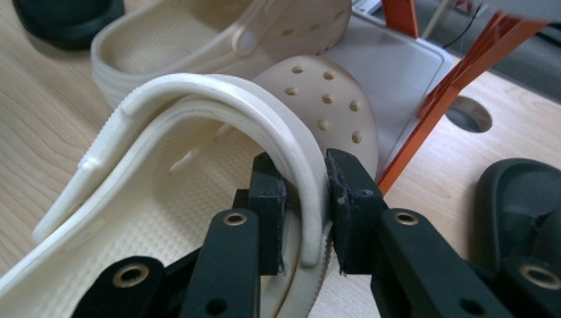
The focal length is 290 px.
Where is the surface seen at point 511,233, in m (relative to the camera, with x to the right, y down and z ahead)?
(0.156, 0.050, 0.191)

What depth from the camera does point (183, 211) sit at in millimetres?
160

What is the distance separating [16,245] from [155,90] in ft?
0.538

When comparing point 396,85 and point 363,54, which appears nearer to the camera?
point 396,85

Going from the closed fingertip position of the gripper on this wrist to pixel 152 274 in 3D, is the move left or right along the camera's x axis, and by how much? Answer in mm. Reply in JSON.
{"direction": "left", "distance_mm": 35}

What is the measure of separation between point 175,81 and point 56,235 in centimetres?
8.1

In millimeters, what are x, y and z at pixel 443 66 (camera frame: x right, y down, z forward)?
(176, -99, 304)

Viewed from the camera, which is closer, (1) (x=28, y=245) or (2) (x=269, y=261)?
(2) (x=269, y=261)

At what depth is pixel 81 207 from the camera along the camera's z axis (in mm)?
121

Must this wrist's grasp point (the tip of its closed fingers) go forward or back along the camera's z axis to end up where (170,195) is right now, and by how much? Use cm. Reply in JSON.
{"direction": "forward", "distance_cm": 4.8}

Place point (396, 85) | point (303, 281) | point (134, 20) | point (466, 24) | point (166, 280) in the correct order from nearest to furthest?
1. point (166, 280)
2. point (303, 281)
3. point (134, 20)
4. point (396, 85)
5. point (466, 24)

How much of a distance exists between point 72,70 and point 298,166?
0.903ft

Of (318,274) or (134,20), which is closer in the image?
(318,274)

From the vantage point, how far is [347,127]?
0.170 m

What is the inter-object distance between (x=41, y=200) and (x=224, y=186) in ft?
0.441

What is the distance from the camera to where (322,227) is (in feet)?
0.286

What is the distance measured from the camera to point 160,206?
0.157 meters

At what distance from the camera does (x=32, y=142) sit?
21.8cm

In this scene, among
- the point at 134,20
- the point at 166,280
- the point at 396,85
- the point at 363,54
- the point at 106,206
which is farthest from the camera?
the point at 363,54

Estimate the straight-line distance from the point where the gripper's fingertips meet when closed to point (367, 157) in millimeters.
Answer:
70

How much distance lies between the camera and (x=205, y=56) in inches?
7.64

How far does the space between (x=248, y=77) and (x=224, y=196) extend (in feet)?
0.365

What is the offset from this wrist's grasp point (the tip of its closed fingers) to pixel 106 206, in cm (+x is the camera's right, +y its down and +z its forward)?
(-8.4, 1.2, 1.1)

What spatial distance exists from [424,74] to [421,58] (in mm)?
26

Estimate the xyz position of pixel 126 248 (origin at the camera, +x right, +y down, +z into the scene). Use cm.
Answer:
(-7.5, 4.3, 14.0)

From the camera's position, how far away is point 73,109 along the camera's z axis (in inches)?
9.39

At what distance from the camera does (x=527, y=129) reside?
28.0 cm
